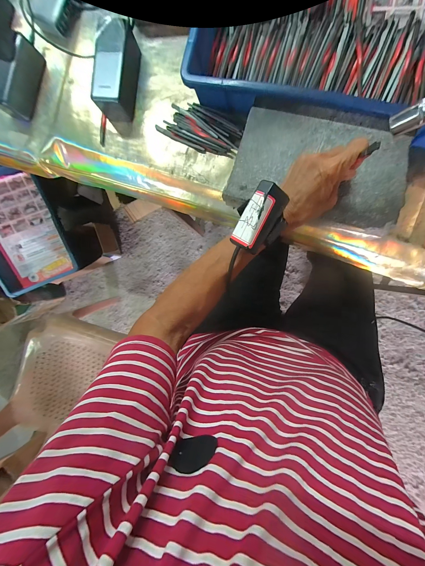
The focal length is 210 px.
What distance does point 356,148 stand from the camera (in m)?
0.216

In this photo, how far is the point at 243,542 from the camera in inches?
4.73

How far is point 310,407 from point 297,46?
48.6cm

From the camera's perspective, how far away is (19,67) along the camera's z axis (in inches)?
15.28

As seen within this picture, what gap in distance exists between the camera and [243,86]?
29.9 cm

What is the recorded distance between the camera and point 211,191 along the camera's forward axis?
390 millimetres

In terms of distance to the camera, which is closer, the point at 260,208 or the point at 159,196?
the point at 260,208

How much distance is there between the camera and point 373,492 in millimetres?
161

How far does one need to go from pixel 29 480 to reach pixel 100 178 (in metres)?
0.472

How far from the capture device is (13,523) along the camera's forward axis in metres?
0.110

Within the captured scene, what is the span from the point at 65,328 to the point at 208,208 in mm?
480

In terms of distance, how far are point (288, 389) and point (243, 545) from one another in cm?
13.3

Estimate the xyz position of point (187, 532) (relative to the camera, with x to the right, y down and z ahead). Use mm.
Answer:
(-14, 143, 122)

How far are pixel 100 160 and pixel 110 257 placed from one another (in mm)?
523

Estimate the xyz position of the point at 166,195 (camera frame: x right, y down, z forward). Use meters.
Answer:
(-0.089, -0.168, 0.410)

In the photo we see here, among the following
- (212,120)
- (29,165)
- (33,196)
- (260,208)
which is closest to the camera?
(260,208)

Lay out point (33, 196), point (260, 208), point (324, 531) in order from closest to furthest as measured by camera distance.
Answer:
1. point (324, 531)
2. point (260, 208)
3. point (33, 196)

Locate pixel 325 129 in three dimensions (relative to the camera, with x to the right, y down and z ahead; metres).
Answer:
(0.160, -0.218, 0.303)

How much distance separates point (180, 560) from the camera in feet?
0.372

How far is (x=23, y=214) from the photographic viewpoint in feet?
2.549

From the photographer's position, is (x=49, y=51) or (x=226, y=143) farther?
(x=49, y=51)

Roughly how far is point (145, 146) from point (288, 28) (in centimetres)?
27.9

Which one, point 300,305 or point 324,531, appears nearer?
point 324,531
